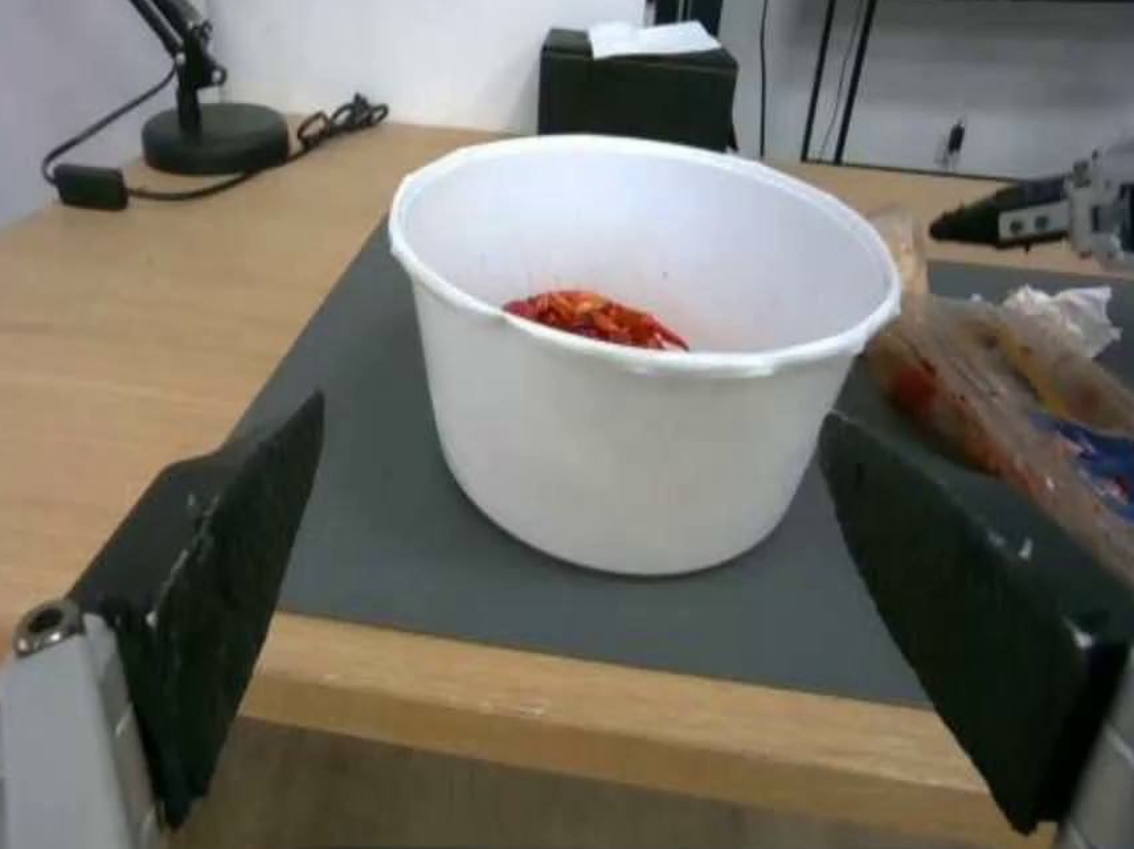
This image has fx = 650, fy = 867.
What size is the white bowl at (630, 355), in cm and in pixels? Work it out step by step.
Actual size ≈ 21.6 cm
Edges: (600, 568), (660, 144)
Size in pixels = √((660 − 600)² + (568 − 144)²) = 428 px
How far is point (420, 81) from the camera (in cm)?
81.5
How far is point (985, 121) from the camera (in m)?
2.769
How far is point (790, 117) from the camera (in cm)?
284.0
